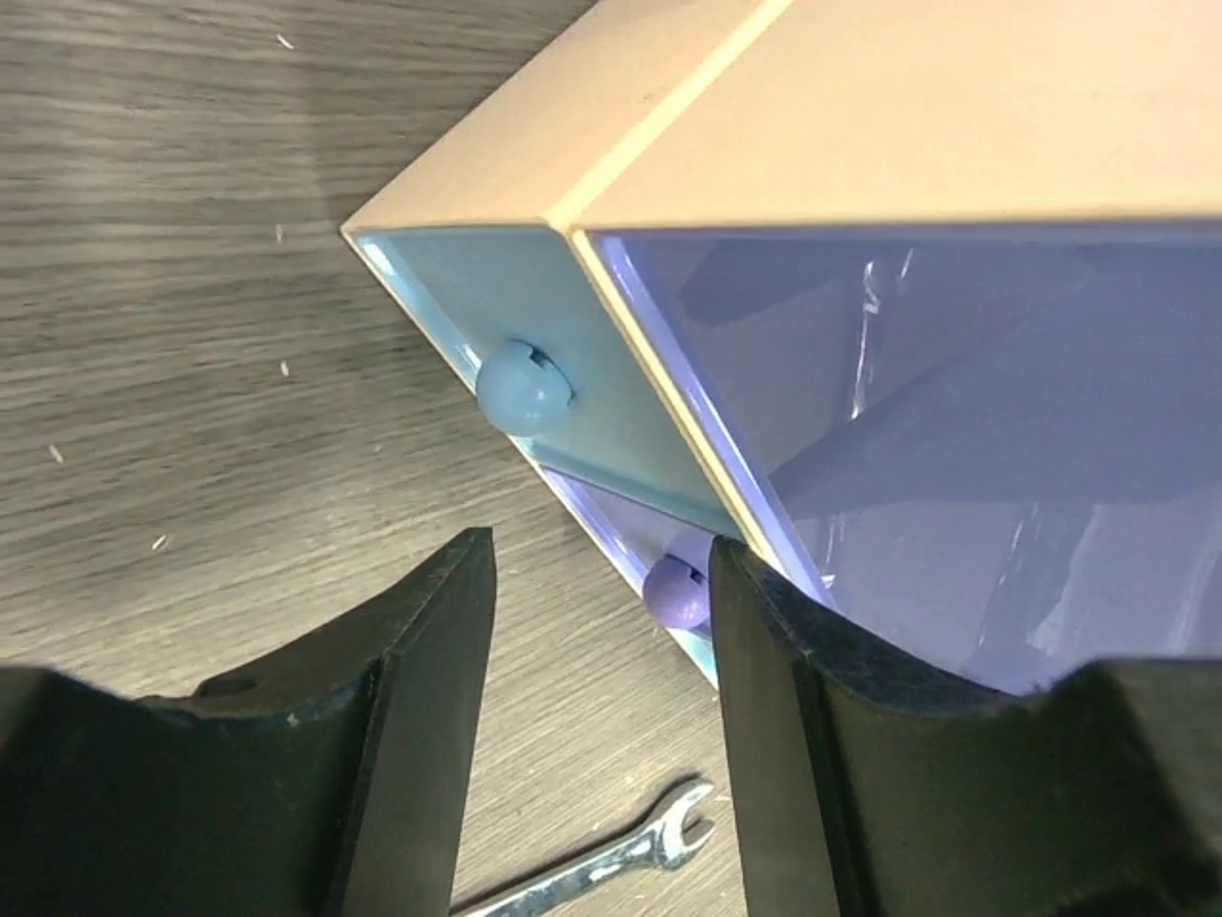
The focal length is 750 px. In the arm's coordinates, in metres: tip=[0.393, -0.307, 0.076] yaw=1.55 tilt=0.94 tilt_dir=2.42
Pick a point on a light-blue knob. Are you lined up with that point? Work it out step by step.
Light-blue knob: pixel (522, 383)
Spot straight below the gripper: (458, 491)
Gap right in the picture: about -0.011 m, ignoring height (the point only appears right of the landing spot because of the viewpoint)
Gap up in the picture: about 0.032 m
Picture right, in the arm's axes = (cos(yaw), sin(yaw)) = (cos(1.55), sin(1.55)) = (0.021, 1.000)
Picture up, in the arm's axes = (-sin(yaw), cos(yaw)) = (-1.000, 0.021)
Move = gap right * picture right + gap up * picture up = -0.011 * (0.021, 1.000) + 0.032 * (-1.000, 0.021) = (-0.032, -0.010) m
Target = tip + move = (0.393, -0.307) + (-0.032, -0.010) = (0.361, -0.317) m
Length of the move = sqrt((-0.032)^2 + (-0.010)^2) = 0.034 m
Lined up (within 0.02 m)? 0.034 >= 0.02, so no
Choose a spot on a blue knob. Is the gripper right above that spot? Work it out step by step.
Blue knob: pixel (671, 589)
Spot straight below the gripper: (458, 491)
Gap right in the picture: about 0.029 m
Gap up in the picture: about -0.019 m
Picture right, in the arm's axes = (cos(yaw), sin(yaw)) = (cos(1.55), sin(1.55)) = (0.021, 1.000)
Picture up, in the arm's axes = (-sin(yaw), cos(yaw)) = (-1.000, 0.021)
Move = gap right * picture right + gap up * picture up = 0.029 * (0.021, 1.000) + (-0.019) * (-1.000, 0.021) = (0.020, 0.029) m
Target = tip + move = (0.393, -0.307) + (0.020, 0.029) = (0.413, -0.278) m
Length of the move = sqrt(0.020^2 + 0.029^2) = 0.035 m
Lined up (within 0.02 m)? 0.035 >= 0.02, so no
